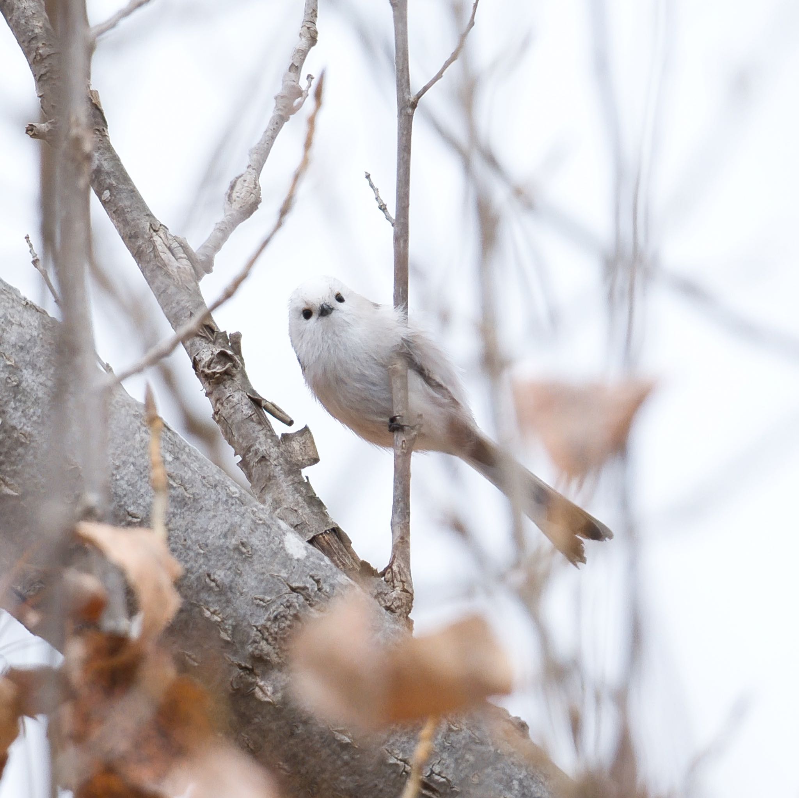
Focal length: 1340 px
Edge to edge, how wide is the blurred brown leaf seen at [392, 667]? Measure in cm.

About 3.6 centimetres

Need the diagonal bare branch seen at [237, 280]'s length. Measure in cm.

About 11.8 centimetres

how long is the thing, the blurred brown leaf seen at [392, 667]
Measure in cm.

About 6.5 centimetres

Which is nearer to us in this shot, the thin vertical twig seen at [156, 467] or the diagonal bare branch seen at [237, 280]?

The thin vertical twig

